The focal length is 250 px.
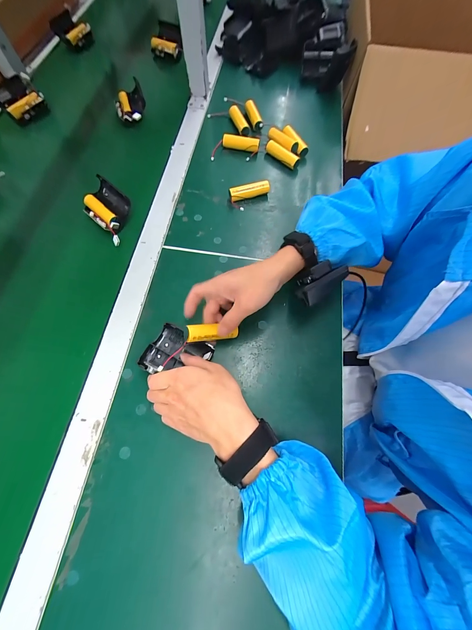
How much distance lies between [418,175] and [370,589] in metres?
0.407

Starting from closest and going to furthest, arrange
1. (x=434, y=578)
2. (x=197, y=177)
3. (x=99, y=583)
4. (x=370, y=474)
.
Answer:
(x=434, y=578)
(x=99, y=583)
(x=370, y=474)
(x=197, y=177)

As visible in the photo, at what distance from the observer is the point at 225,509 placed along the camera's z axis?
0.944 feet

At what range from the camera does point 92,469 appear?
30.0 cm

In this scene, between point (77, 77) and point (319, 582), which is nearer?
point (319, 582)

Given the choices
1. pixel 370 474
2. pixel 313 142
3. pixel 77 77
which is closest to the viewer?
pixel 370 474

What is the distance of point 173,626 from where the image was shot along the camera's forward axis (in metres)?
0.249

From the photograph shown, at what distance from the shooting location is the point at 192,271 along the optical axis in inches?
16.06

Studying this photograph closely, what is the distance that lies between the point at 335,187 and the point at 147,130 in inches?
20.21

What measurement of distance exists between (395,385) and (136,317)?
344mm

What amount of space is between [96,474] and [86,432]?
0.163 ft

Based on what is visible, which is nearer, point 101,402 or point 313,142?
point 101,402

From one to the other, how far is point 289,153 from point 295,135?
0.042m

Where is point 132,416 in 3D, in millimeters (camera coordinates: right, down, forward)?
(-133, 129, 322)

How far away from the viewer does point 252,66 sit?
619 millimetres

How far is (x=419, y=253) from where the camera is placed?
0.304 metres

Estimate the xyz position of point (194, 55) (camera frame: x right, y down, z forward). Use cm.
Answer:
(-8.4, -52.5, 51.1)

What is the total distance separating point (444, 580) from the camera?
182 mm

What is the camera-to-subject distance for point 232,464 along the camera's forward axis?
9.36 inches

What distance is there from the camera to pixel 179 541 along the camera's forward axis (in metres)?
0.275

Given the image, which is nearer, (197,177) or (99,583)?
(99,583)

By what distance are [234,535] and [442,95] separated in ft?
2.595

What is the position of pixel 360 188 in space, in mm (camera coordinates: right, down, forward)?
(167, -170, 341)
